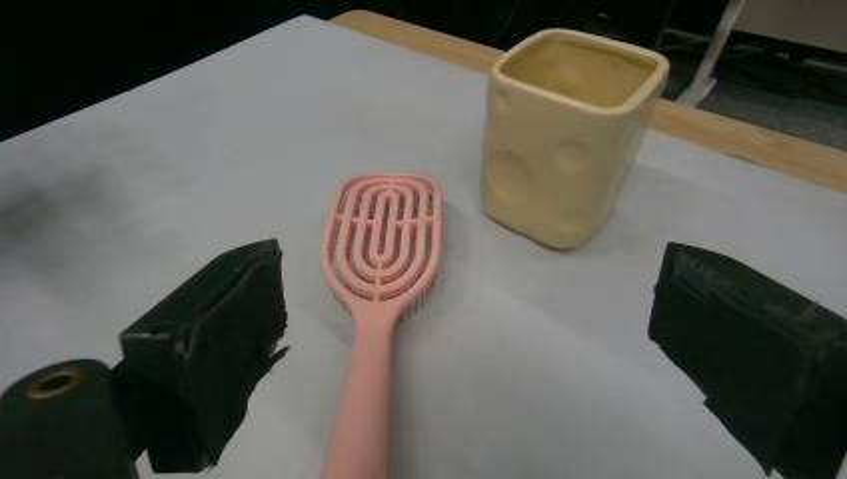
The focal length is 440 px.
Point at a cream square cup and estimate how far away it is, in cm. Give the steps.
Pixel: (574, 82)
Edge pixels: (517, 232), (593, 36)
Size in pixels = sqrt((593 - 517)^2 + (232 - 36)^2) = 210 px
True size ≈ 13.1 cm
Depth = focal length * true size / size in pixels = 440 * 13.1 / 210 = 27.4 cm
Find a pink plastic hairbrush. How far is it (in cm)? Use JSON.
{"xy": [380, 246], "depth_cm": 26.8}
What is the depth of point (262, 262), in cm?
8.2
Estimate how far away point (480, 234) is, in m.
0.309
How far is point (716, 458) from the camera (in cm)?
20.8
